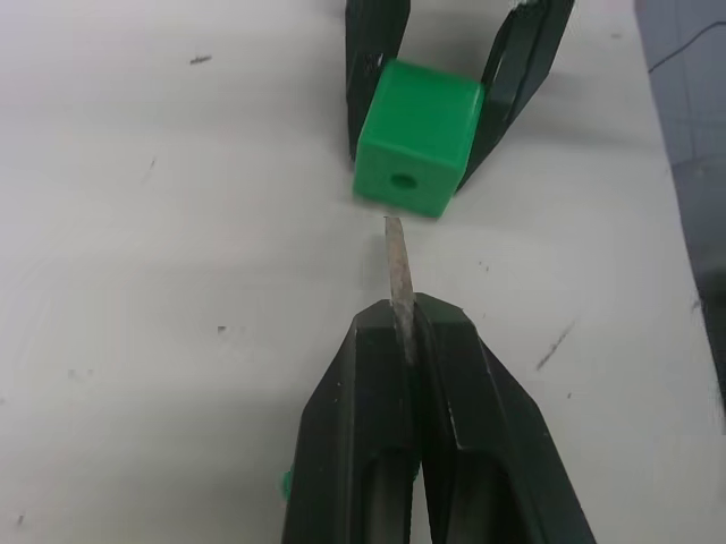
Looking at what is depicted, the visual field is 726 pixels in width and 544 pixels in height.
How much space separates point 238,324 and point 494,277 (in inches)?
2.96

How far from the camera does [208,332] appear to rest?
12.3cm

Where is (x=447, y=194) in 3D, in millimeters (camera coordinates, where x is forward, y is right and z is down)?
(128, 24, -22)

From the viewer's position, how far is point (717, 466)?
0.369 feet

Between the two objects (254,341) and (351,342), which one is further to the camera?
(254,341)

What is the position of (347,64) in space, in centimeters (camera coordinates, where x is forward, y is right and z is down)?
(14.0, -0.5, -6.5)

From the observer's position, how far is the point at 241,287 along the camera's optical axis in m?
0.13

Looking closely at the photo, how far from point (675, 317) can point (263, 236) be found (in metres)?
0.12

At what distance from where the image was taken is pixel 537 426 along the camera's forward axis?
2.49 inches

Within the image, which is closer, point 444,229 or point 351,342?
point 351,342

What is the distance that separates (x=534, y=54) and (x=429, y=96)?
33 mm

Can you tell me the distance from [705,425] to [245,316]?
0.13 metres

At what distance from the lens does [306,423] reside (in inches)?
2.56

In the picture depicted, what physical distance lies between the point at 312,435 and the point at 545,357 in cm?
8.4

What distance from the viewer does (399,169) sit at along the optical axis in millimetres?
125

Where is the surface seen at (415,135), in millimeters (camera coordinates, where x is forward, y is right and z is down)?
(121, 14, -37)

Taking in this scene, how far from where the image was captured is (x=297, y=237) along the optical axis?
0.14 metres

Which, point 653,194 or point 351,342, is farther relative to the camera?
point 653,194

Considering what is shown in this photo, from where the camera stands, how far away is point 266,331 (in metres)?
0.12

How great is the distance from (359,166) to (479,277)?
48 mm

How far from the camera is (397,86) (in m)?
0.13
